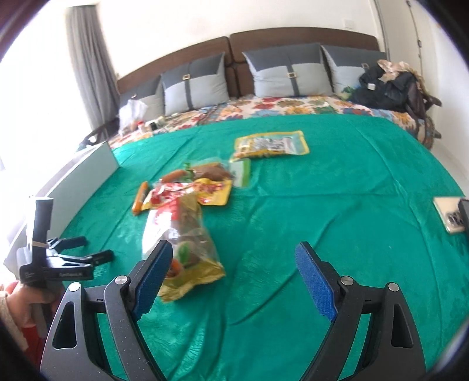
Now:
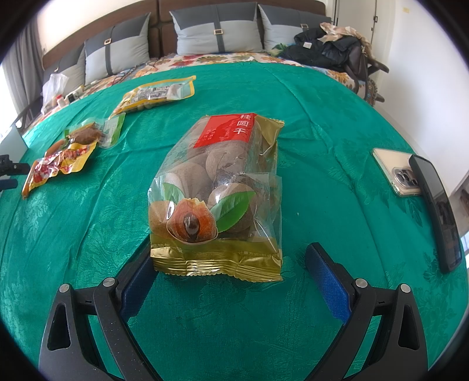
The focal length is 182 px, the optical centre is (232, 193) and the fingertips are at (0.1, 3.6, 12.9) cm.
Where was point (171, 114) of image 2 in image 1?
[291, 166]
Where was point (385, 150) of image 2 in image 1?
[441, 197]
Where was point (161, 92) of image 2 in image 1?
[278, 145]
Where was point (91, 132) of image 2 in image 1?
[219, 170]
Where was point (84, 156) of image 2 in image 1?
[223, 192]
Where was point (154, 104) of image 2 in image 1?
[273, 155]
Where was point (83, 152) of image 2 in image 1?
[218, 189]
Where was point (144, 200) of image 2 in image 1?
[294, 234]
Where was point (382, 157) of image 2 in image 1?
[439, 204]
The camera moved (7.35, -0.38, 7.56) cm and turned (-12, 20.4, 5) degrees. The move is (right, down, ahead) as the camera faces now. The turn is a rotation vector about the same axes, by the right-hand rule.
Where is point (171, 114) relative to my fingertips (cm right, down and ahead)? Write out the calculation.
Match in image 1: (291, 166)
Lens distortion: too large to triangulate
Depth ≈ 22.9 cm
Right of the camera ≈ -8.6 cm
Down from the camera ≈ -11.3 cm
From the fingertips = (right, down, depth) − fingertips = (-8.6, -11.3, 22.9) − (0.1, 3.6, 12.9) = (-8.7, -14.9, 10.0) cm
Between the fingers? no
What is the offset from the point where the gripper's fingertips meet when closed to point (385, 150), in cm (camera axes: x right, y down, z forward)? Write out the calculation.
Match in image 1: (441, 197)
Lens distortion: too large to triangulate
Depth ≈ 17.6 cm
Right of the camera ≈ 20.8 cm
Down from the camera ≈ -6.0 cm
From the fingertips = (right, down, depth) − fingertips = (20.8, -6.0, 17.6) − (0.1, 3.6, 12.9) = (20.7, -9.6, 4.7) cm
Between the fingers? no
